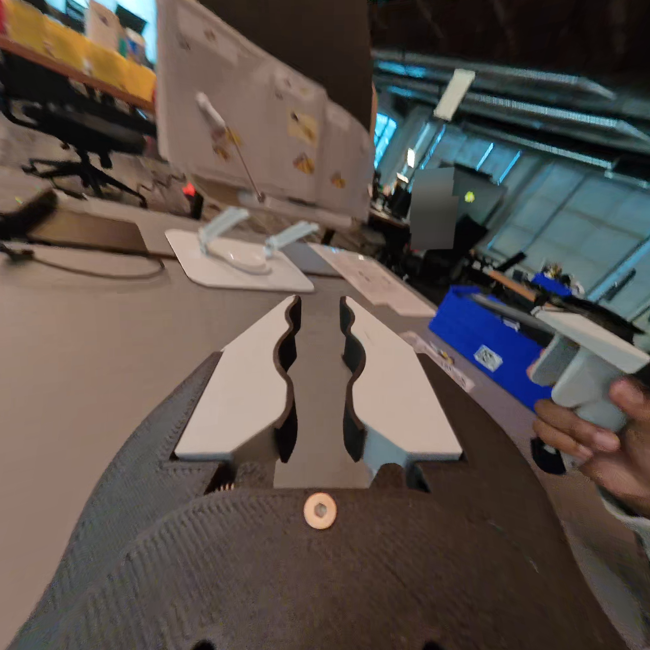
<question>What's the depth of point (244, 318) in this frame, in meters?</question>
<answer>Point (244, 318) sits about 0.352 meters away.</answer>
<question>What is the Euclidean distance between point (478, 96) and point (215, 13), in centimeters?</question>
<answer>The distance is about 646.7 centimeters.</answer>
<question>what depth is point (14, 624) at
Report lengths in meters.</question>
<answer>That's 0.114 meters.</answer>
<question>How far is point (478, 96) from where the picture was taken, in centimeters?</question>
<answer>It's about 475.0 centimeters away.</answer>
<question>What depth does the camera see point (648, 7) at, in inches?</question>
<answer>That's 99.7 inches.</answer>
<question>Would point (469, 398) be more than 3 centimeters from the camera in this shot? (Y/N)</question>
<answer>Y</answer>
